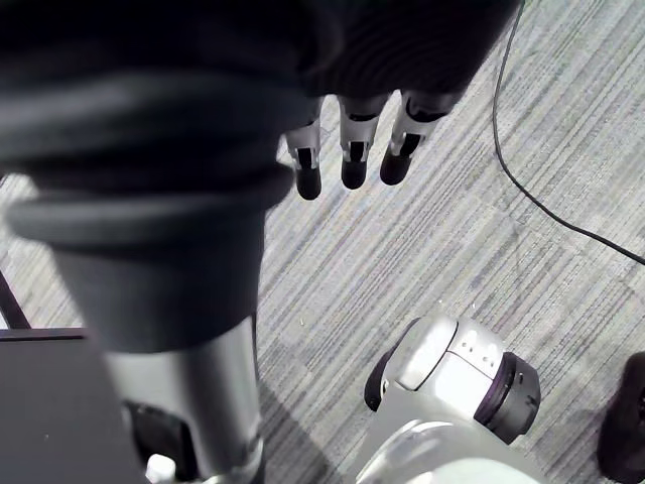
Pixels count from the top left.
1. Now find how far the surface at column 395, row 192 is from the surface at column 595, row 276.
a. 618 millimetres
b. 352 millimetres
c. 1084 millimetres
b.
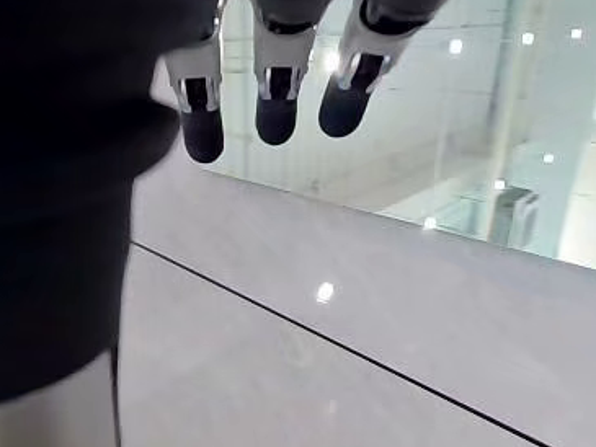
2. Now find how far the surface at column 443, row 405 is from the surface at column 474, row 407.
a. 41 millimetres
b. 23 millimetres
a.
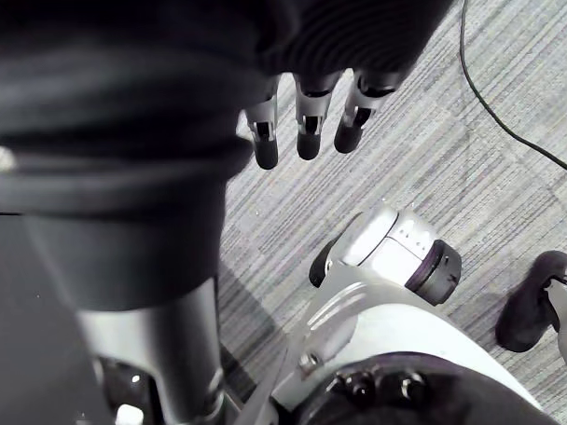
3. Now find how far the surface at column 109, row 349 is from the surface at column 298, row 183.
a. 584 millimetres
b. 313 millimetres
a.
